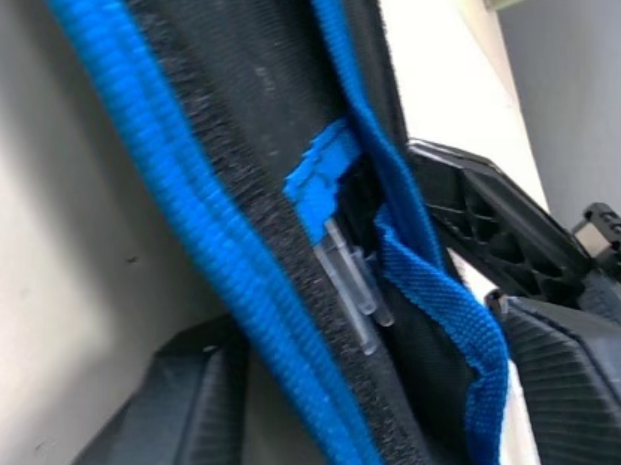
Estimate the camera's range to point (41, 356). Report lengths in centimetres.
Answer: 7.8 centimetres.
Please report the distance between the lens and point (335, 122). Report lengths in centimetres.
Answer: 12.3 centimetres.
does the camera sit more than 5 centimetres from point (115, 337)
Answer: Yes.
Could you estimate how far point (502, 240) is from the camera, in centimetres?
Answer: 19.8 centimetres.
